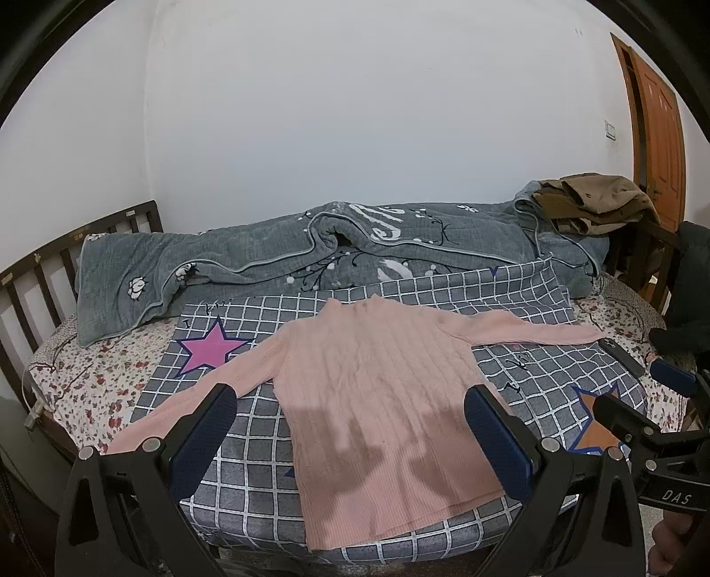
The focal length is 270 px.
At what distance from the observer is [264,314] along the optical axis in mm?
618

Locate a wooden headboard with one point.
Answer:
[40, 284]

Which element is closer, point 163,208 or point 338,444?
point 338,444

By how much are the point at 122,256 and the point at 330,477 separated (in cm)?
85.1

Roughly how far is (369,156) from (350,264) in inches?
20.01

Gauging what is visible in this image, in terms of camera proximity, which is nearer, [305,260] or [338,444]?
[338,444]

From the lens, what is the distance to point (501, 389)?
38.5 centimetres

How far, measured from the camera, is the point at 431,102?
30.71 inches

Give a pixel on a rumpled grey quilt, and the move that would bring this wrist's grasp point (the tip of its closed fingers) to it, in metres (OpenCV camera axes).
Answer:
(310, 253), offset (-0.105, -0.180, 0.570)

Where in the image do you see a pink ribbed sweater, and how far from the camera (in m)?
[377,391], 0.404 m

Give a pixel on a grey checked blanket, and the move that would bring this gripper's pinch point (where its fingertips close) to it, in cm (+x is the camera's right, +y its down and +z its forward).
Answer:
(249, 479), offset (-13.7, 19.6, 17.0)

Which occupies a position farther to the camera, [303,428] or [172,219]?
[172,219]

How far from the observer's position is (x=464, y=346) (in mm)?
493

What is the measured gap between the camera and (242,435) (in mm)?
347

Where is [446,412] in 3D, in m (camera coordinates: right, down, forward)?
(0.137, 0.148, 0.355)

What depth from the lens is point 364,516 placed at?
25.5cm

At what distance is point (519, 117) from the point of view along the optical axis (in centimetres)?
75.0

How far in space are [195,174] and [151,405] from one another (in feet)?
3.217

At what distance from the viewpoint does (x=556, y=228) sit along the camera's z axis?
2.016ft

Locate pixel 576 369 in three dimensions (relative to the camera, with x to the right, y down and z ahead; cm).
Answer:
(42.2, 11.4, 37.1)

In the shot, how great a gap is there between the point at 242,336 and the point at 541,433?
1.947 ft
